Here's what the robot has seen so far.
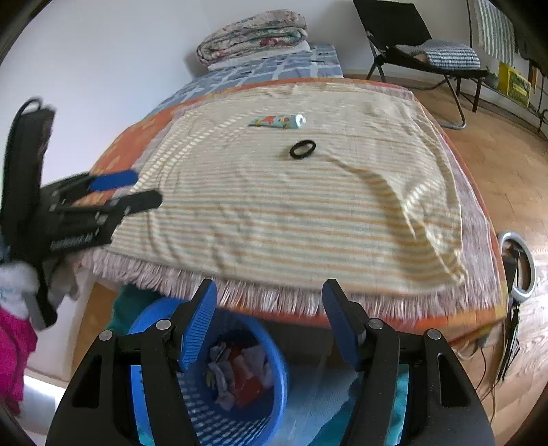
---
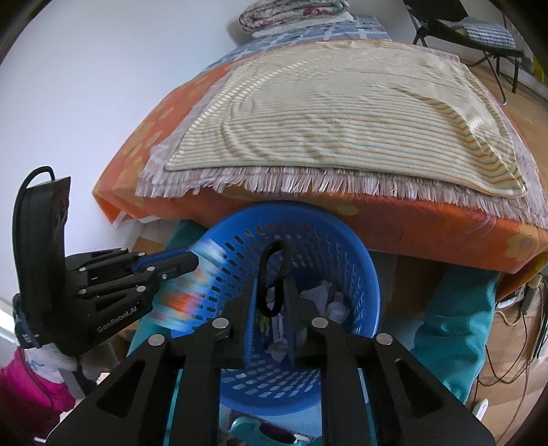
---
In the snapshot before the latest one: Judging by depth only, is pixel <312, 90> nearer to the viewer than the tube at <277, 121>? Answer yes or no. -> No
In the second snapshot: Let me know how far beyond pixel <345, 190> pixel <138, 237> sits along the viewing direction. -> About 63.7 cm
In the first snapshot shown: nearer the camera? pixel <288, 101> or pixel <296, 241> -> Pixel <296, 241>
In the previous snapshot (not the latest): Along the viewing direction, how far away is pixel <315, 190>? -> About 23.4 cm
